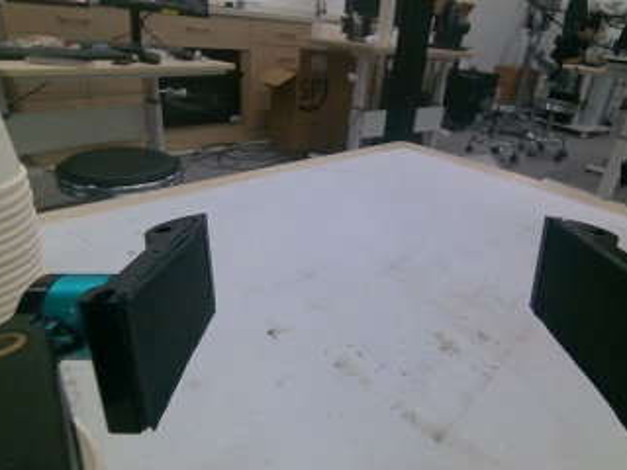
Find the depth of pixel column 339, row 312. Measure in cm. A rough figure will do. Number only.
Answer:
30
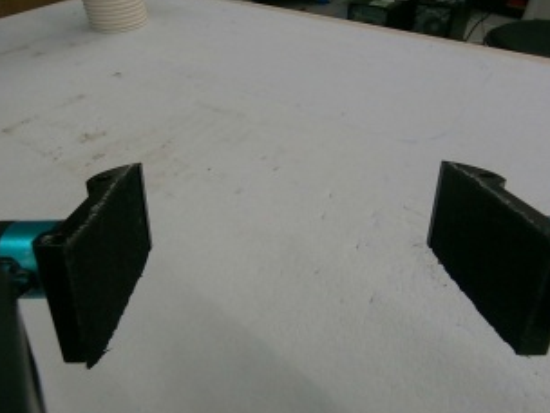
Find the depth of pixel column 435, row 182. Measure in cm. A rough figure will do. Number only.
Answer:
25
